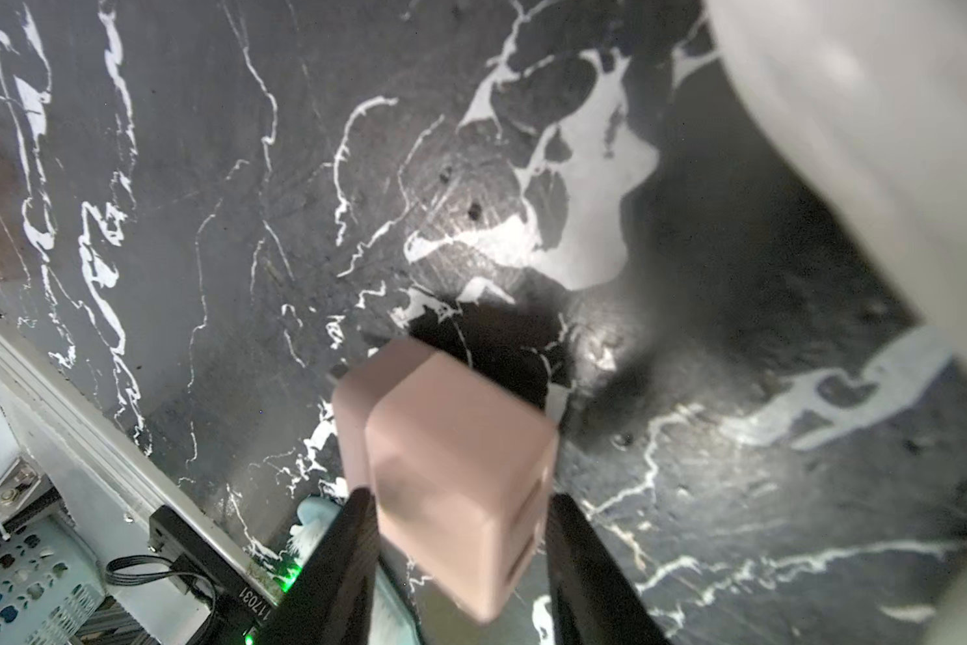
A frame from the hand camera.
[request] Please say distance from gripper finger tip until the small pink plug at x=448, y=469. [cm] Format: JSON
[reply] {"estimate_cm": 2.1}
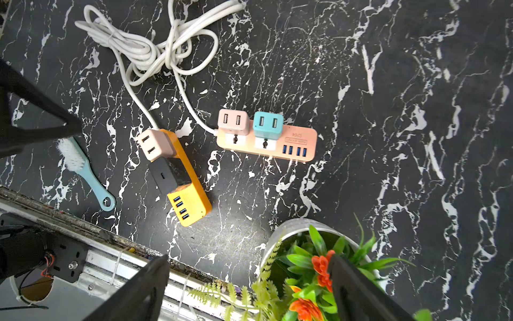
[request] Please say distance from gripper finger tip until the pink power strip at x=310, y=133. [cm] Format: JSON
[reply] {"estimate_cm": 23.1}
